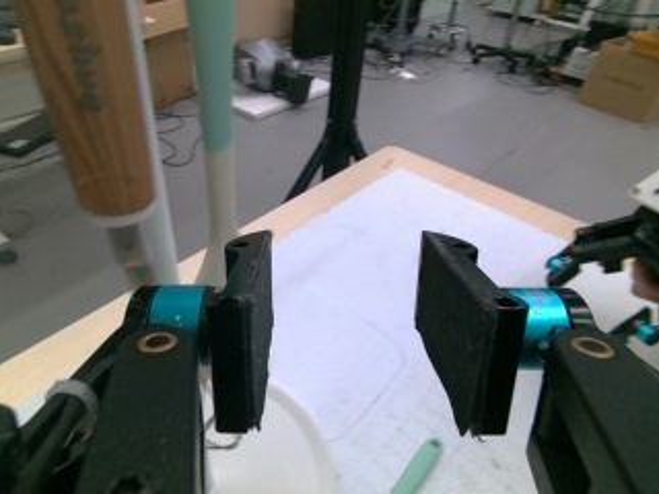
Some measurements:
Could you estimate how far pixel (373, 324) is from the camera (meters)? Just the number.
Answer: 0.498
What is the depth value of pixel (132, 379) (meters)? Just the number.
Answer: 0.059
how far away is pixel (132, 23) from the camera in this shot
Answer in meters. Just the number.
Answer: 0.100
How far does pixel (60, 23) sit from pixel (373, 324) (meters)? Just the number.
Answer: 0.442
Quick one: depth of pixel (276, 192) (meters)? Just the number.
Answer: 1.821
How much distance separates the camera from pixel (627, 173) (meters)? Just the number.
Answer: 2.234
